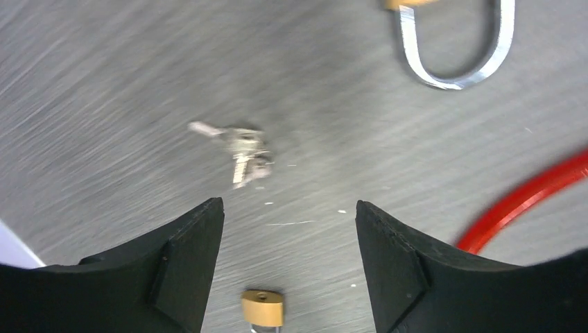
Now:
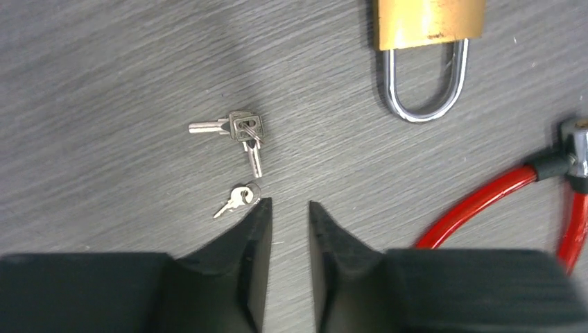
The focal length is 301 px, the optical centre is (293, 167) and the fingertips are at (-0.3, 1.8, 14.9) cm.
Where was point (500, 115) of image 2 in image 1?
[576, 70]
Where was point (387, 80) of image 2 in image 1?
[404, 45]
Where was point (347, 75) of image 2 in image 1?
[358, 43]
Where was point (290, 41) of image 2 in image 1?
[291, 17]
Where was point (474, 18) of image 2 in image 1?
out of view
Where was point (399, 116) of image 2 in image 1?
[428, 84]
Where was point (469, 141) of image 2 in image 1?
[532, 106]
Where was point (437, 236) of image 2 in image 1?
[498, 225]
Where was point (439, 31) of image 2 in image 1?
out of view
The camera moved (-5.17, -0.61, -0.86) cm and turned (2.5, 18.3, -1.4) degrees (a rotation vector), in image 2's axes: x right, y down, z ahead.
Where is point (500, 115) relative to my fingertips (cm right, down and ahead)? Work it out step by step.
In image 1: (576, 70)
Lens distortion: small
With the camera's turn undone = (576, 70) rotated by (-2.5, -18.3, 1.4) degrees = (433, 106)
Shift in x = 433 - 500 = -67 px
Pixels from centre = 433 - 293 = 140 px
Depth = (focal length * move right - pixels from centre * move ahead) / shift = (301 * (-5.17) - 140 * (-0.86)) / (-67) = (-1556.17 - (-120.4)) / (-67) = -1435.77 / (-67) = 21.4 cm
Right of the camera = (x - centre x) * depth / focal length = (500 - 293) * 21.4 / 301 = 14.7 cm
Down from the camera = (y - centre y) * depth / focal length = (115 - 167) * 21.4 / 301 = -3.7 cm
Offset = (right, down, depth) - fingertips = (14.7, -3.7, 21.4) - (-0.3, 1.8, 14.9) = (15.0, -5.5, 6.5) cm
Is that point where the fingertips would close? no
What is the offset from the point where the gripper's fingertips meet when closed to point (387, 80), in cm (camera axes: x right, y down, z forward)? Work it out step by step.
In image 1: (404, 45)
Lens distortion: small
With the camera's turn undone = (404, 45) rotated by (-2.5, -18.3, 1.4) degrees = (305, 68)
Shift in x = 305 - 387 = -82 px
Pixels from centre = 305 - 293 = 12 px
Depth = (focal length * move right - pixels from centre * move ahead) / shift = (301 * (-5.17) - 12 * (-0.86)) / (-82) = (-1556.17 - (-10.32)) / (-82) = -1545.85 / (-82) = 18.9 cm
Right of the camera = (x - centre x) * depth / focal length = (387 - 293) * 18.9 / 301 = 5.9 cm
Down from the camera = (y - centre y) * depth / focal length = (80 - 167) * 18.9 / 301 = -5.5 cm
Offset = (right, down, depth) - fingertips = (5.9, -5.5, 18.9) - (-0.3, 1.8, 14.9) = (6.2, -7.3, 4.0) cm
Is that point where the fingertips would close? no
